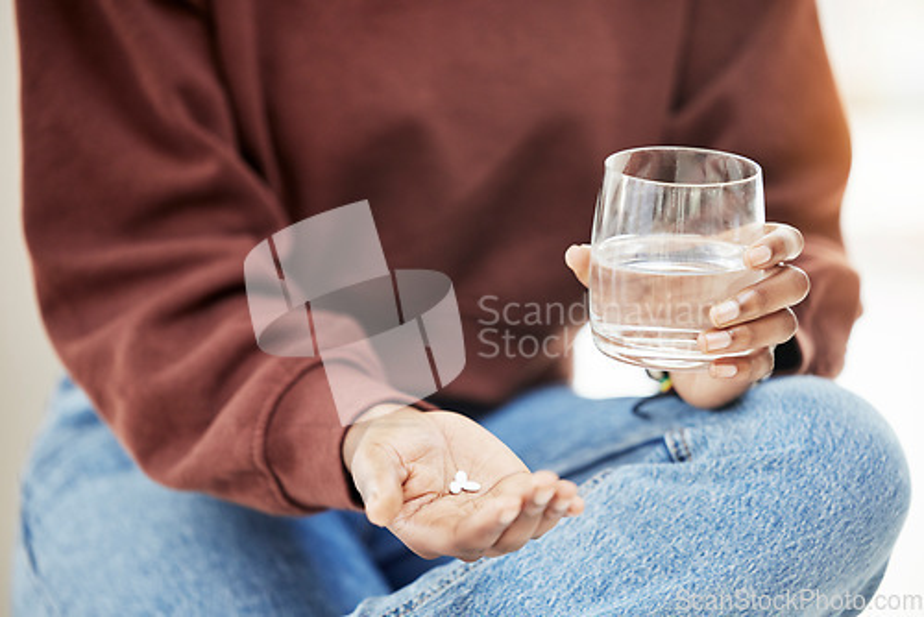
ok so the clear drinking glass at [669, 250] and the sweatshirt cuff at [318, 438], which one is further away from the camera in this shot the sweatshirt cuff
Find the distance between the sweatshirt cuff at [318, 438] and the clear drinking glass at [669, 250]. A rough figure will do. approximately 21 cm
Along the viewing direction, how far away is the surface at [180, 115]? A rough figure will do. approximately 82 cm
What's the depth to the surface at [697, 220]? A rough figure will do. approximately 62 cm
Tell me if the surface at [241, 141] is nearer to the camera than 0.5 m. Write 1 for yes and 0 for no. 0
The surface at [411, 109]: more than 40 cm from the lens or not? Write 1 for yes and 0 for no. 1
